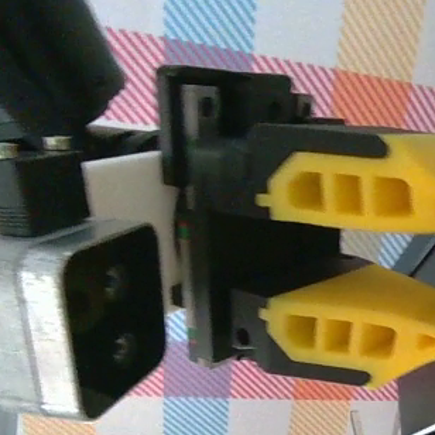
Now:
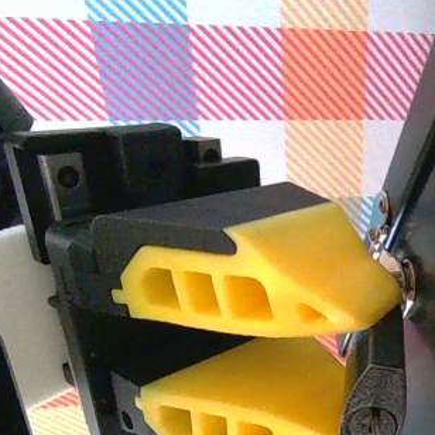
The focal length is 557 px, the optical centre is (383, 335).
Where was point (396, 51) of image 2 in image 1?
[434, 103]
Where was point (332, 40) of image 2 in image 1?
[379, 86]
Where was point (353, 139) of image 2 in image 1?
hidden
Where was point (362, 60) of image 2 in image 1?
[403, 106]
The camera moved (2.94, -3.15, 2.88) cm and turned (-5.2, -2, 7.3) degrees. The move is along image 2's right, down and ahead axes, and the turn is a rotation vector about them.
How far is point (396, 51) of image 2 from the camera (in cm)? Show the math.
In image 1: (434, 103)
Lens distortion: small
Without the rotation = (434, 103) rotated by (5.2, 2, -7.3) degrees = (422, 34)
Disparity in x = 422 − 396 = 26 px
Pixels from centre = 422 − 383 = 39 px
Depth = (focal length × move right − pixels from centre × move ahead) / disparity = (557 × 2.94 − 39 × 2.88) / 26 = (1637.58 − 112.32) / 26 = 1525.26 / 26 = 58.7 cm
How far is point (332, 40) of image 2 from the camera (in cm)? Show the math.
In image 1: (379, 86)
Lens distortion: small
Without the rotation = (379, 86) rotated by (5.2, 2, -7.3) degrees = (362, 24)
Disparity in x = 362 − 332 = 30 px
Pixels from centre = 362 − 383 = -21 px
Depth = (focal length × move right − pixels from centre × move ahead) / disparity = (557 × 2.94 − (-21) × 2.88) / 30 = (1637.58 − (-60.48)) / 30 = 1698.06 / 30 = 56.6 cm
